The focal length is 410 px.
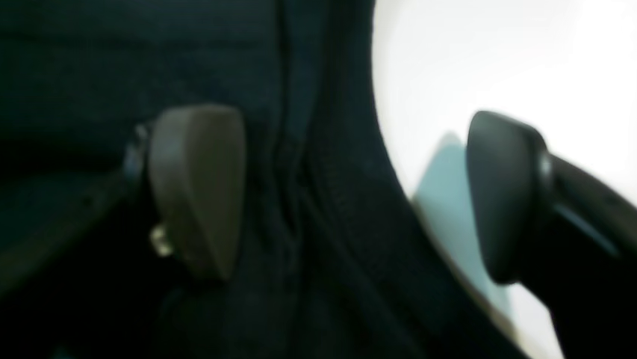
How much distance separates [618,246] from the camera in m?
0.06

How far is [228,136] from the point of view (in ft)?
0.30

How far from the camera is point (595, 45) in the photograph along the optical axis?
0.12 m

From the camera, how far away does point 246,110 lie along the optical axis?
10.3 centimetres

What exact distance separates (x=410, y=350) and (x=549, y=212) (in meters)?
0.05

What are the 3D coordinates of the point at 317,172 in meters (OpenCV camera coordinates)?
(0.000, -0.002, 0.100)

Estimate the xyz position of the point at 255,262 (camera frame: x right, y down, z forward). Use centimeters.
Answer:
(-1.4, 2.0, 9.9)

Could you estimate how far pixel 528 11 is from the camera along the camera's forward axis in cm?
12.2

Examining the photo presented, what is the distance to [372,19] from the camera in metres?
0.11

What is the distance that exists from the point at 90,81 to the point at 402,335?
98 mm

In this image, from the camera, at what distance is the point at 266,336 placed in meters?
0.10

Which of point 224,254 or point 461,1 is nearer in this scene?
point 224,254

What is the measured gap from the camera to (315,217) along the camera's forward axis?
99 mm

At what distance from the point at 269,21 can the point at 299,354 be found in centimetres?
8.1

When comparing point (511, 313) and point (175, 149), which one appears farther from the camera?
point (511, 313)

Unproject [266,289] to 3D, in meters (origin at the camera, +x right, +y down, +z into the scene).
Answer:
(-0.012, 0.026, 0.098)

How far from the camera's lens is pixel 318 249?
99 millimetres

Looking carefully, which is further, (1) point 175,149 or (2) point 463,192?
(2) point 463,192

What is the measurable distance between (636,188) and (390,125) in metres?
0.07

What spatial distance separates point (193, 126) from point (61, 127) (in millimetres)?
48
